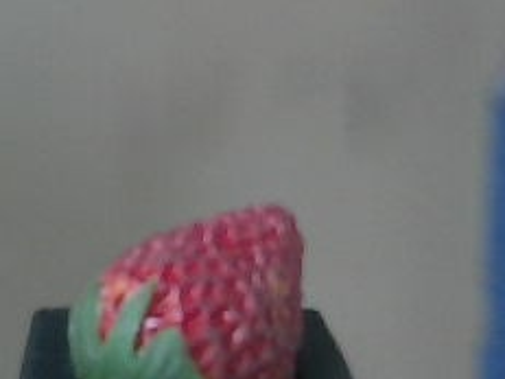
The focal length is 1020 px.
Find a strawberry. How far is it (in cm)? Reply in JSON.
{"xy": [186, 331], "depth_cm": 13.1}
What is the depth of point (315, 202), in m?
0.200
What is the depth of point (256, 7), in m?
0.191
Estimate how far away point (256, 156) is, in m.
0.198
